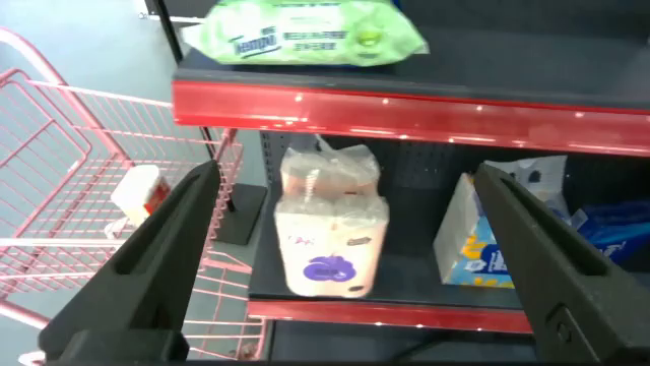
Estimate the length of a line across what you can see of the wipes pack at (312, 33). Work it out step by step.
True size ≈ 19.3 cm
Endpoints: (182, 33), (417, 33)
Size in the image = 417 - 182 = 235 px
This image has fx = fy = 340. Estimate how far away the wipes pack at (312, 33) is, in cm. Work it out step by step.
Distance from the camera = focal length * true size / size in the image = 340 * 19.3 / 235 = 27.9 cm
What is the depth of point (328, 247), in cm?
49.6
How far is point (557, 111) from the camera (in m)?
0.29
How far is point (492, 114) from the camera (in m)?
0.29
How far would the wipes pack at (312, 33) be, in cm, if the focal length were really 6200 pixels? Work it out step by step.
Distance from the camera = focal length * true size / size in the image = 6200 * 19.3 / 235 = 509.2 cm
